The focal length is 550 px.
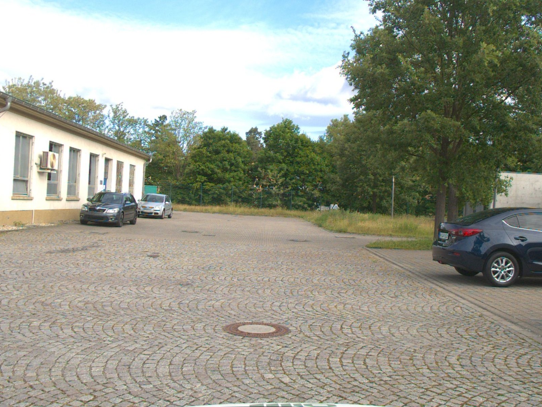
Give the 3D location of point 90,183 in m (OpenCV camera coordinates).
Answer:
(-9.90, -1.02, 29.85)

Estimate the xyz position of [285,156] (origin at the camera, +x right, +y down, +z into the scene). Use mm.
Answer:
(1756, -5640, 69023)

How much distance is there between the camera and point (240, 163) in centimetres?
6751

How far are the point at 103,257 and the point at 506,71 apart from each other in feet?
41.6

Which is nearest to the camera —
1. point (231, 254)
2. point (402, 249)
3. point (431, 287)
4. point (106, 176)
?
point (431, 287)

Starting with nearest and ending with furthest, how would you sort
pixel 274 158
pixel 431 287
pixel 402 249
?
pixel 431 287 → pixel 402 249 → pixel 274 158

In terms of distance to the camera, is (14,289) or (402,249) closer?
(14,289)

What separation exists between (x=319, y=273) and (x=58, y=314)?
5.85 meters

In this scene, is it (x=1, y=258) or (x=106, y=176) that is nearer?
(x=1, y=258)

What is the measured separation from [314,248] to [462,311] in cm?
960

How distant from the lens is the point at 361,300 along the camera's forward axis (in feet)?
27.6

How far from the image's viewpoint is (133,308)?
7247 millimetres

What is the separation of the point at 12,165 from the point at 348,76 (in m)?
12.5

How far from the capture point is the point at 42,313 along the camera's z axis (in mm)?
6792

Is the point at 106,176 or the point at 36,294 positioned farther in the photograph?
the point at 106,176

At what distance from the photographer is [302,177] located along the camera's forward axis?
218ft

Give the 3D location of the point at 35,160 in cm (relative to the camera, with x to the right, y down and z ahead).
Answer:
(-919, -159, 2121)

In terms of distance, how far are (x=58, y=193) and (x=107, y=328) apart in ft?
64.1

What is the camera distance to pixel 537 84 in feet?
58.8

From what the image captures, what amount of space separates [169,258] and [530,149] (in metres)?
11.5

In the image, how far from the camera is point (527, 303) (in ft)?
27.9

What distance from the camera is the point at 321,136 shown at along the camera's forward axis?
79197 millimetres

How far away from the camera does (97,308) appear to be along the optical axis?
713 cm
